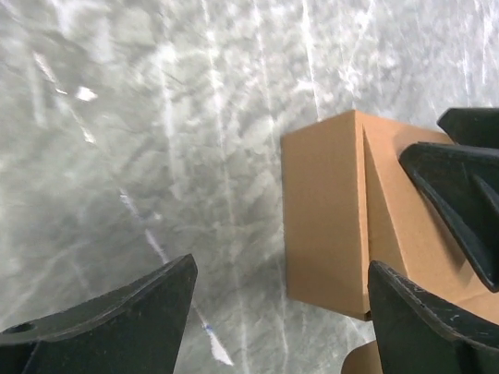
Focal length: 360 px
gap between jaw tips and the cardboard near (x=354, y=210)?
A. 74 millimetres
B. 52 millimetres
B

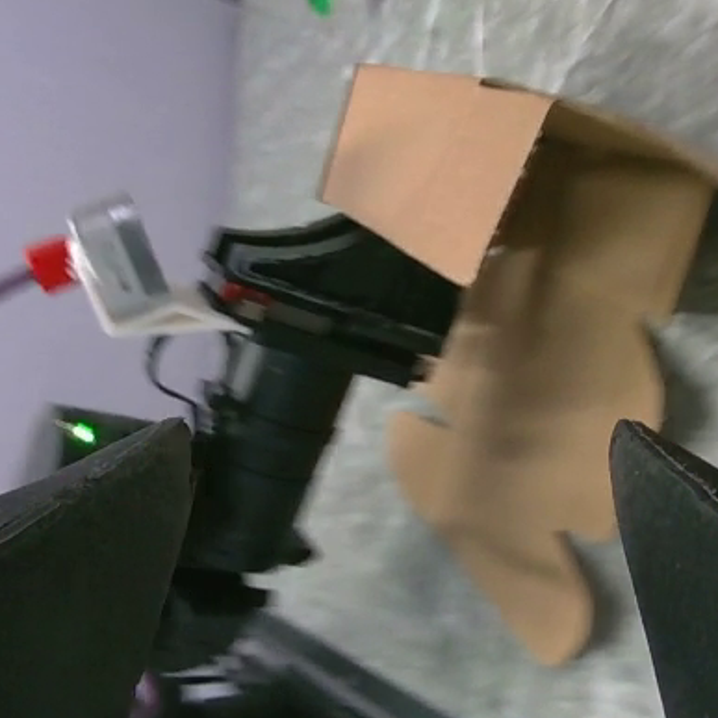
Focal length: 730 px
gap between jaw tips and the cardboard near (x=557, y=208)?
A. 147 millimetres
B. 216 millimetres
B

